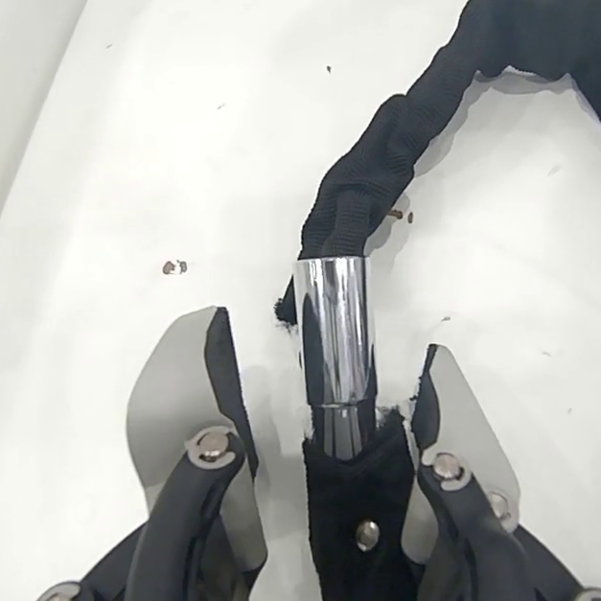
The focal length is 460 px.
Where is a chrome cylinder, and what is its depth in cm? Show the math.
Pixel: (331, 286)
Edges: (328, 258), (346, 458)
Span in the image = sqrt((346 - 328)^2 + (458 - 258)^2) = 201 px
Actual span: about 4.7 cm
Depth = focal length * actual span / span in the image = 460 * 4.7 / 201 = 10.8 cm
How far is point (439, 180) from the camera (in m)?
0.162
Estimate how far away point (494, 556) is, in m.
0.074
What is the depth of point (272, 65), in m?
0.192
